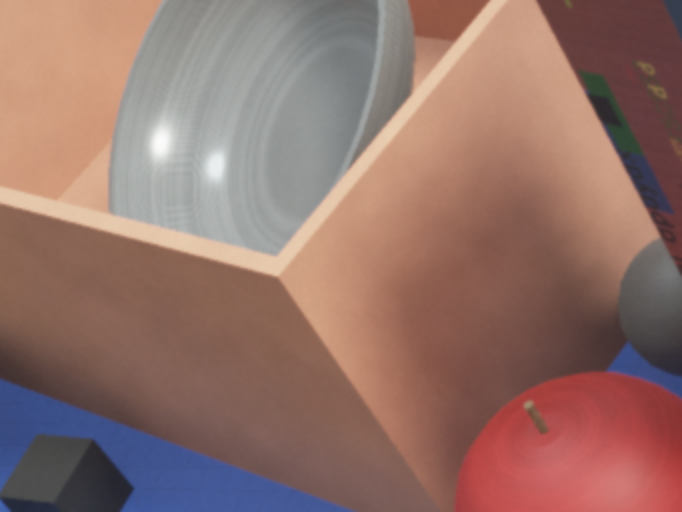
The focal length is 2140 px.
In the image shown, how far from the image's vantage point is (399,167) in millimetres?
574

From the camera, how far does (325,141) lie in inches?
27.98

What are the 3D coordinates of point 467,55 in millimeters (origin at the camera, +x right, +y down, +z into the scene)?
(34, -55, 584)

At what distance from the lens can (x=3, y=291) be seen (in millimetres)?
710

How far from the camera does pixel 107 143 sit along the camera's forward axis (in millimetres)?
874

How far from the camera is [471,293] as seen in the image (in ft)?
1.974

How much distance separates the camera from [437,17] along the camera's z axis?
80.2 cm

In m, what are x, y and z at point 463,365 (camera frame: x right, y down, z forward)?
(0.034, 0.031, 0.604)

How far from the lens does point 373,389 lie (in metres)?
0.582

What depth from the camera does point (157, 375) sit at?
676mm

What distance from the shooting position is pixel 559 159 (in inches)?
24.30

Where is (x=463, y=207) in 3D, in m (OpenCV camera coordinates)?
(0.034, -0.014, 0.593)
